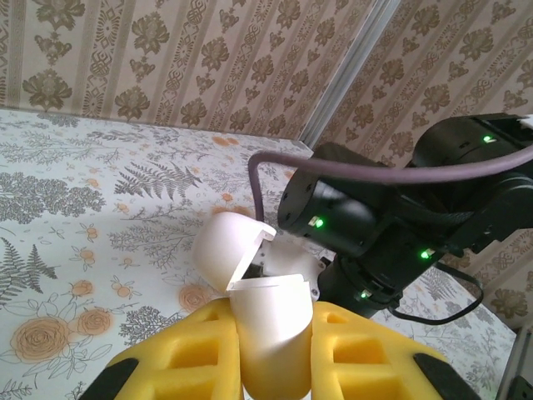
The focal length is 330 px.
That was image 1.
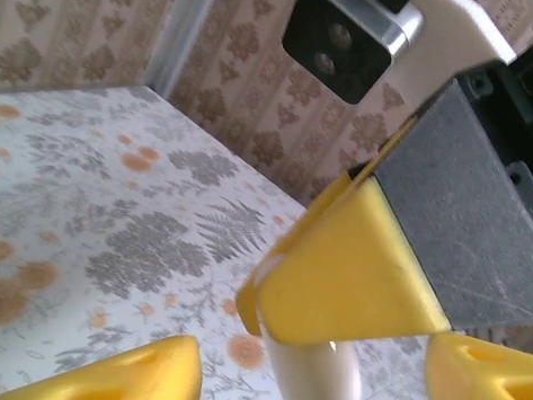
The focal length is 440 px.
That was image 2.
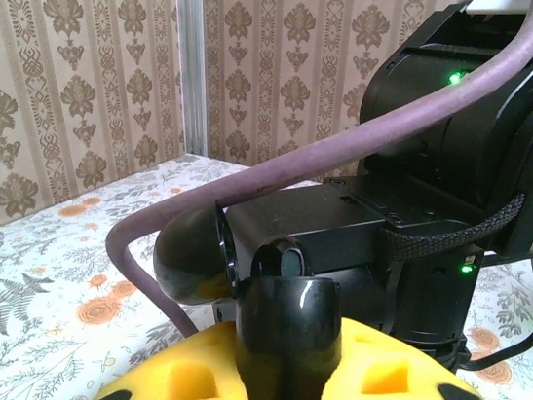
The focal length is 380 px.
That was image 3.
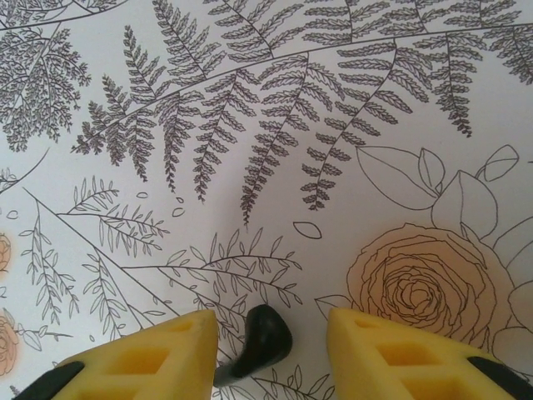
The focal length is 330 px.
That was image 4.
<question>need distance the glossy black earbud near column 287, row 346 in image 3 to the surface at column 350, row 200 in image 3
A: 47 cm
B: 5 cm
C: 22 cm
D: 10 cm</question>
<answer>D: 10 cm</answer>
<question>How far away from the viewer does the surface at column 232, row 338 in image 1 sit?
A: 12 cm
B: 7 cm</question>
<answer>B: 7 cm</answer>
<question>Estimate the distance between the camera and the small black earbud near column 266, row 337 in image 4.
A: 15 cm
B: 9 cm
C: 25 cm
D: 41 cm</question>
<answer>B: 9 cm</answer>
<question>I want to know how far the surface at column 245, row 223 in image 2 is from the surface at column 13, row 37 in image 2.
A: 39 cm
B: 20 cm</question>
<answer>A: 39 cm</answer>
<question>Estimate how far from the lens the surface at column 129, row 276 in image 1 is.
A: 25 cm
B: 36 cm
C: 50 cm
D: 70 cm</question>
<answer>B: 36 cm</answer>
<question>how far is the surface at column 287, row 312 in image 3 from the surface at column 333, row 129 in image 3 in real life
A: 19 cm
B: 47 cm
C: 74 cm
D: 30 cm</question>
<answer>C: 74 cm</answer>
